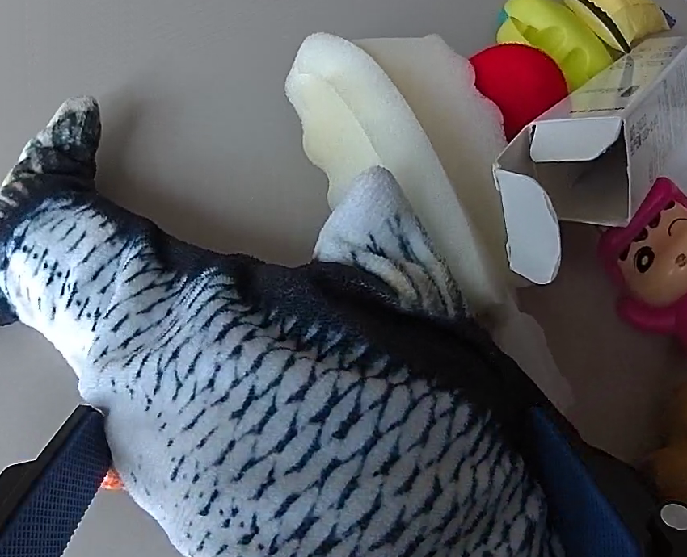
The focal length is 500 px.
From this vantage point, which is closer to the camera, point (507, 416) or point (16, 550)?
point (16, 550)

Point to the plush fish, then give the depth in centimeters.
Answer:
(300, 416), 8.0 centimeters

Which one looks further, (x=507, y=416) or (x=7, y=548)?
(x=507, y=416)

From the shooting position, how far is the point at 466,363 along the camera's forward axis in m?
0.09

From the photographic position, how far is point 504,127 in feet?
0.41

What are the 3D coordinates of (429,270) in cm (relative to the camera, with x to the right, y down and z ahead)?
(1.8, -0.2, 10.1)

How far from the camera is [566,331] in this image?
14.0cm

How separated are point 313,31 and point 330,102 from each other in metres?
0.09

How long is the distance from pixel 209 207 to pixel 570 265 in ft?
0.38

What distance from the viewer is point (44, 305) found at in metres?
0.10

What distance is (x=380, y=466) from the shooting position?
0.08 metres

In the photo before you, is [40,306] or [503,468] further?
[40,306]

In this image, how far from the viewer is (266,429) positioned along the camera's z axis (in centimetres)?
8.0

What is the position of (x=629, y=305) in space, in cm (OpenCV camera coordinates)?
(9.1, 0.8, 14.0)

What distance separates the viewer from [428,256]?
0.10 m

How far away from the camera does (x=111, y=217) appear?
0.373 feet

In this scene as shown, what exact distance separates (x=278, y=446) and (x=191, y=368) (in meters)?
0.02

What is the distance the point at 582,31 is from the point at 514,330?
0.400 feet
